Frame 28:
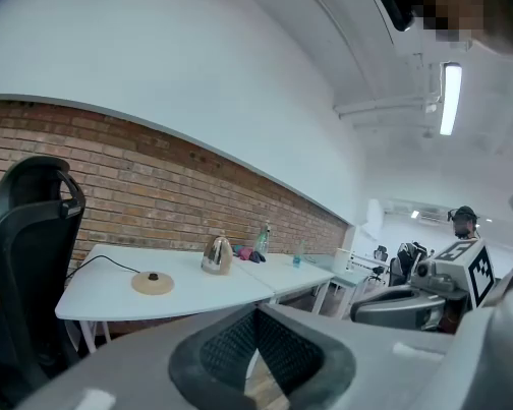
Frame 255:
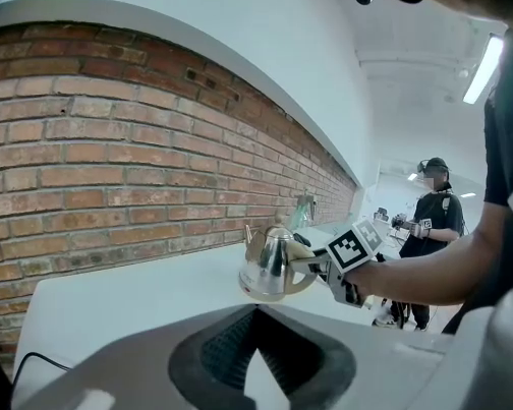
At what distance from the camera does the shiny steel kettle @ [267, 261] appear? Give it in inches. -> About 14 inches from the camera.
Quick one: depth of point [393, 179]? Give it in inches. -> About 182 inches from the camera.
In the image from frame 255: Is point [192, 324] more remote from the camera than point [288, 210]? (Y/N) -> N
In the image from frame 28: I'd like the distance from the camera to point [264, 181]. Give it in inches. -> 55 inches from the camera.
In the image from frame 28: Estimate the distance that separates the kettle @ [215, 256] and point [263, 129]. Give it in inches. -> 39 inches or so.
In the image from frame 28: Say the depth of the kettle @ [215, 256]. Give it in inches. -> About 29 inches from the camera.
